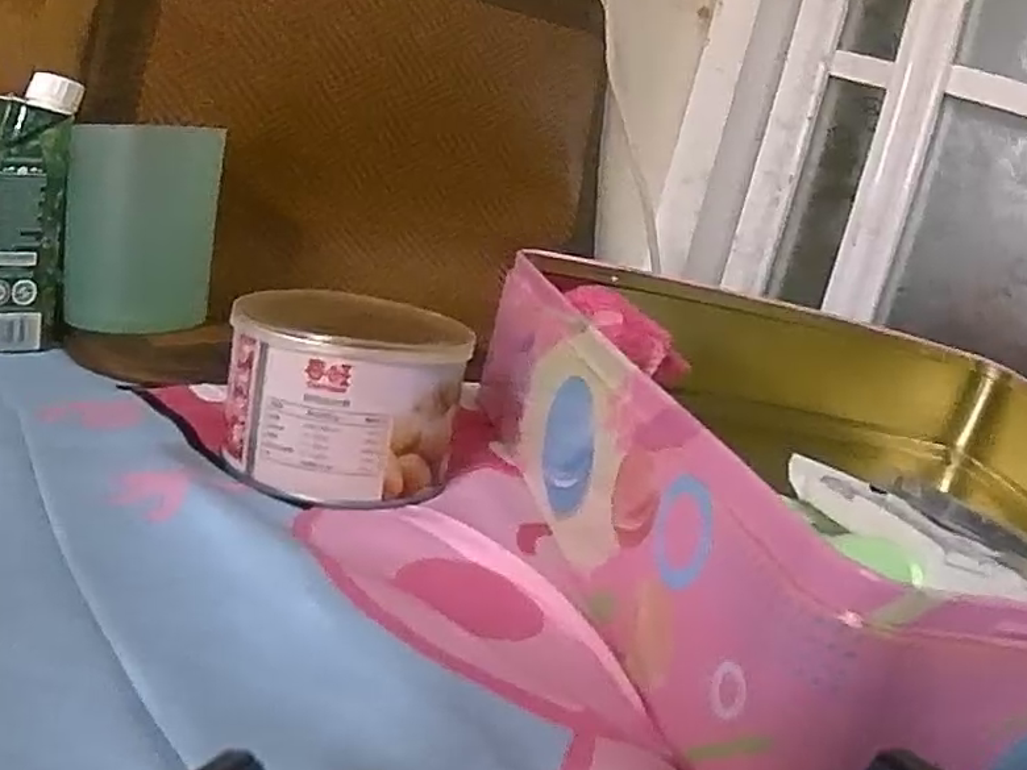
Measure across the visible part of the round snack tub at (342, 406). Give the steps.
Physical span ≈ 7.9 cm
Opposite edges: (226, 393), (458, 407)
Span in pixels = √((458 - 226)² + (407 - 393)²) = 232 px
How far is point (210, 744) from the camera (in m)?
0.20
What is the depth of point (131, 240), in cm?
41.5
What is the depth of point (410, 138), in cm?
55.8
